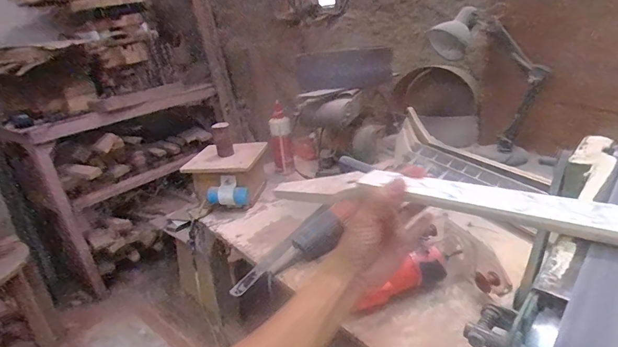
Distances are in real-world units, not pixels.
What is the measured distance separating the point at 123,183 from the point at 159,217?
243 millimetres

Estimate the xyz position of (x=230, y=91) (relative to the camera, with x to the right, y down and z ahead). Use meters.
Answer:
(-0.434, -0.457, 2.061)

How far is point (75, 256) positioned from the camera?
1915 millimetres

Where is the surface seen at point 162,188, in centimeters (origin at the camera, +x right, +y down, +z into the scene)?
(-80.8, 8.5, 205.3)

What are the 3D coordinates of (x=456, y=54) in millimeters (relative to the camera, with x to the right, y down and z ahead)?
(431, -350, 1088)

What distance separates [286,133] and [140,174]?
42.16 inches

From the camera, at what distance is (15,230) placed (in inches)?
75.18

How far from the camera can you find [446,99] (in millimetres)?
1322

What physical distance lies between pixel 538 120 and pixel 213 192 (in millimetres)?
915

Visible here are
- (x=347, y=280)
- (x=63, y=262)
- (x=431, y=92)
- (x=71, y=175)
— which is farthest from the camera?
(x=63, y=262)

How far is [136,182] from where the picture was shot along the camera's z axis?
189.8cm

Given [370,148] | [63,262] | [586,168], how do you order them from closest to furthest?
[586,168], [370,148], [63,262]

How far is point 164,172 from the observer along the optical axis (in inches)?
77.66

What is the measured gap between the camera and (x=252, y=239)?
2.865 ft

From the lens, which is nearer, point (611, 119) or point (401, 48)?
point (611, 119)

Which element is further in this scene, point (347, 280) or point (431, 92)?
point (431, 92)

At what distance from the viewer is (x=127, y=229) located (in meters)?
1.79

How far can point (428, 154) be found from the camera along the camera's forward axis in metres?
1.08

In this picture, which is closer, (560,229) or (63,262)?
(560,229)

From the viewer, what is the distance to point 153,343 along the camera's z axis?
154.8cm

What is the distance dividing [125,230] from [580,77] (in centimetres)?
185.7

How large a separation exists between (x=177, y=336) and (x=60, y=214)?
0.89m

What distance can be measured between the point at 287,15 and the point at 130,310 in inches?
62.21
